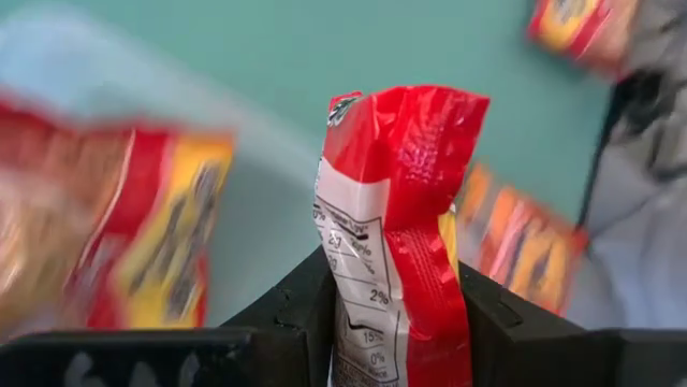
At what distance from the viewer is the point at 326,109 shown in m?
0.24

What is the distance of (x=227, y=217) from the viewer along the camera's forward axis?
0.22m

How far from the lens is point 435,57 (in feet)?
0.91

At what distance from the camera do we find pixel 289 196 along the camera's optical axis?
233 mm

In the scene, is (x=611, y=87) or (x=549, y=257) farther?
(x=611, y=87)

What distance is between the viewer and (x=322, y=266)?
86mm

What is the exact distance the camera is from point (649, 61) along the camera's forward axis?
343 millimetres

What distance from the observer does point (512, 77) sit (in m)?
0.31

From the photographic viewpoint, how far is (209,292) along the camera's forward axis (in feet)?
0.70

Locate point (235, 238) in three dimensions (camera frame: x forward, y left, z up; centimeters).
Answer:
(21.9, 7.0, -2.6)

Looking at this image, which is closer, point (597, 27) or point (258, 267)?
point (258, 267)

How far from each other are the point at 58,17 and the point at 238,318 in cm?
21.3

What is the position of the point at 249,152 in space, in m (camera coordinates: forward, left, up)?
(0.222, 0.062, 0.029)

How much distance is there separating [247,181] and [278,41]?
94 mm

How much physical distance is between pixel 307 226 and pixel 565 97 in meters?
0.28

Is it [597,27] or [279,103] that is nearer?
[279,103]

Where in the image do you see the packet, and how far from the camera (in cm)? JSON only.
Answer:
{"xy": [397, 232], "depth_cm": 6.7}

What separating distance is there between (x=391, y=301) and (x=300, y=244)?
0.17m
